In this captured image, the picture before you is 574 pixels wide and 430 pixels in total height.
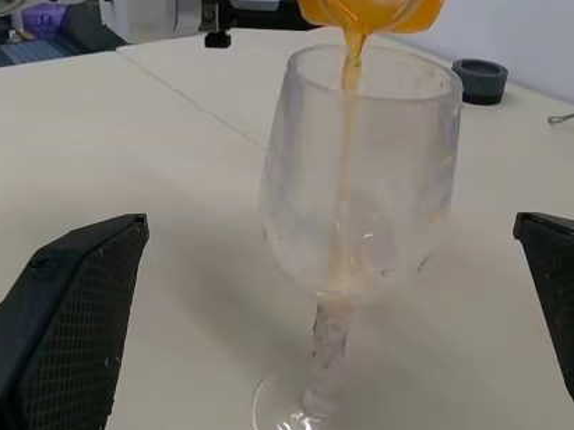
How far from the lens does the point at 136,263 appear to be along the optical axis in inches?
3.86

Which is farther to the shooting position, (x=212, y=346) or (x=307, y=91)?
(x=212, y=346)

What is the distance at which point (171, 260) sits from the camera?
14.33 inches

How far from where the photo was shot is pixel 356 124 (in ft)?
0.587

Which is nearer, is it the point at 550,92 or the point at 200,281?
the point at 200,281

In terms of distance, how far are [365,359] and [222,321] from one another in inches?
3.25

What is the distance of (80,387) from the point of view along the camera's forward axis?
0.233ft

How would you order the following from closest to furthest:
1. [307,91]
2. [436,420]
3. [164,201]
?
1. [307,91]
2. [436,420]
3. [164,201]

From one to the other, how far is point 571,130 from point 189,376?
50.5 centimetres

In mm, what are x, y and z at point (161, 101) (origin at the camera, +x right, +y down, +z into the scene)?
(-136, -123, 587)

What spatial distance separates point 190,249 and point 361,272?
0.189m

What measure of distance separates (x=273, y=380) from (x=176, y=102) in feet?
1.251

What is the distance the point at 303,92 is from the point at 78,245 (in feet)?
0.387

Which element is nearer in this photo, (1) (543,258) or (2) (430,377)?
(1) (543,258)

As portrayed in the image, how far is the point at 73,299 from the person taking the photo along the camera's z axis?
7.0cm

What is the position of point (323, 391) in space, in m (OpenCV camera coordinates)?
(0.018, 0.086, 0.276)

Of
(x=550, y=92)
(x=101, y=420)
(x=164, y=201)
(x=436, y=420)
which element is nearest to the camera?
(x=101, y=420)

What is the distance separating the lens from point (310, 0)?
0.600 feet

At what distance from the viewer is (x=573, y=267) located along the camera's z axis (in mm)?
86

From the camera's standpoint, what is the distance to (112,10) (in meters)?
0.222

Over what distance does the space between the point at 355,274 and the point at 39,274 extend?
0.150 meters

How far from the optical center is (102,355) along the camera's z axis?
7.8 cm

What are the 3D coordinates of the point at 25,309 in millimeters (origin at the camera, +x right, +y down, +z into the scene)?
(-31, 11, 66)
